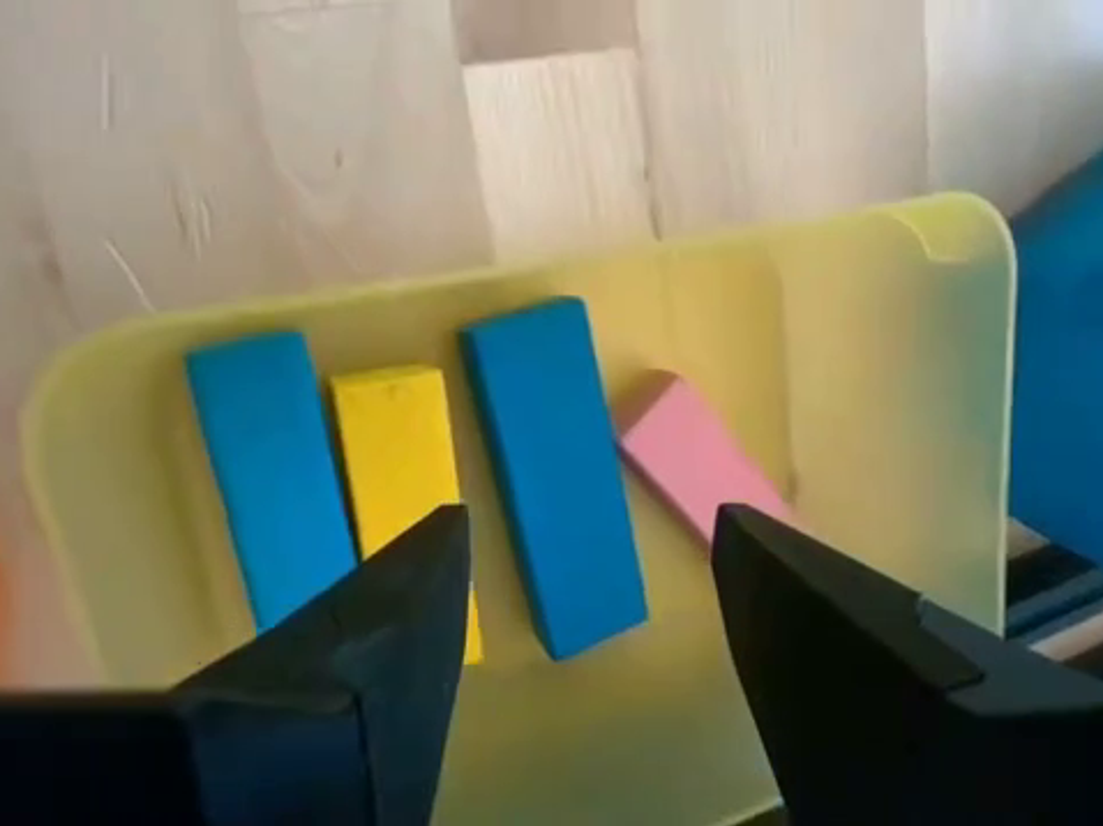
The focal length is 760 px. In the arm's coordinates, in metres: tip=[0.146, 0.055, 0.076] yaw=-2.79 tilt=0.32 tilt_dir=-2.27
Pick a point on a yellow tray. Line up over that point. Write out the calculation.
Yellow tray: at (880, 301)
Going straight down, the gripper lands at: (483, 429)
Error right in the picture: about 0.127 m
Error up in the picture: about 0.028 m
Picture right, in the arm's axes = (cos(yaw), sin(yaw)) = (cos(-2.79), sin(-2.79)) = (-0.939, -0.344)
Picture up, in the arm's axes = (-sin(yaw), cos(yaw)) = (0.344, -0.939)
Move = error right * picture right + error up * picture up = 0.127 * (-0.939, -0.344) + 0.028 * (0.344, -0.939) = (-0.110, -0.070) m
Target = tip + move = (0.146, 0.055) + (-0.110, -0.070) = (0.036, -0.015) m
Distance to move = sqrt((-0.110)^2 + (-0.070)^2) = 0.130 m
Lined up before the move (within 0.02 m)? 0.130 >= 0.02, so no
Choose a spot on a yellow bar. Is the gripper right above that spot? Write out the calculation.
Yellow bar: at (400, 462)
Going straight down, the gripper lands at: (483, 429)
Error right in the picture: about -0.021 m
Error up in the picture: about -0.005 m
Picture right, in the arm's axes = (cos(yaw), sin(yaw)) = (cos(-2.79), sin(-2.79)) = (-0.939, -0.344)
Picture up, in the arm's axes = (-sin(yaw), cos(yaw)) = (0.344, -0.939)
Move = error right * picture right + error up * picture up = -0.021 * (-0.939, -0.344) + (-0.005) * (0.344, -0.939) = (0.018, 0.012) m
Target = tip + move = (0.146, 0.055) + (0.018, 0.012) = (0.164, 0.067) m
Distance to move = sqrt(0.018^2 + 0.012^2) = 0.022 m
Lined up (within 0.02 m)? 0.022 >= 0.02, so no
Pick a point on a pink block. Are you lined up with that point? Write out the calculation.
Pink block: at (693, 462)
Going straight down, the gripper lands at: (483, 429)
Error right in the picture: about 0.059 m
Error up in the picture: about -0.014 m
Picture right, in the arm's axes = (cos(yaw), sin(yaw)) = (cos(-2.79), sin(-2.79)) = (-0.939, -0.344)
Picture up, in the arm's axes = (-sin(yaw), cos(yaw)) = (0.344, -0.939)
Move = error right * picture right + error up * picture up = 0.059 * (-0.939, -0.344) + (-0.014) * (0.344, -0.939) = (-0.060, -0.007) m
Target = tip + move = (0.146, 0.055) + (-0.060, -0.007) = (0.086, 0.048) m
Distance to move = sqrt((-0.060)^2 + (-0.007)^2) = 0.060 m
Lined up (within 0.02 m)? 0.060 >= 0.02, so no
